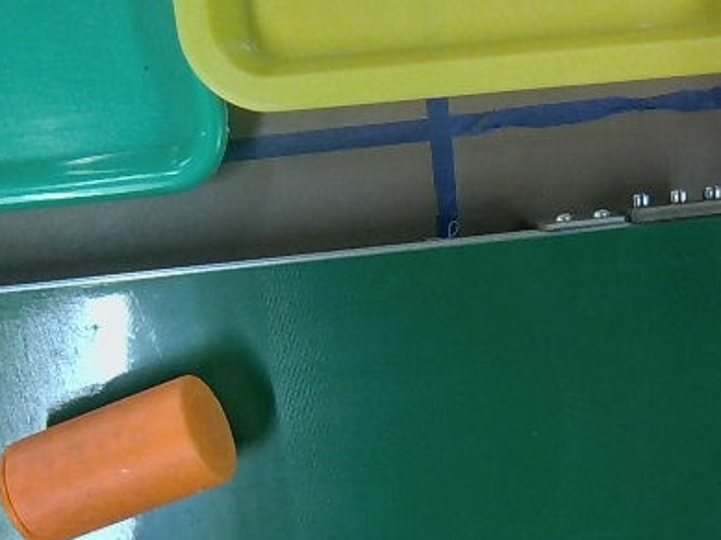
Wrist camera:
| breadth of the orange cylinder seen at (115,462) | 0.045 meters |
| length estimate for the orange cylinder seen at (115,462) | 0.096 meters |
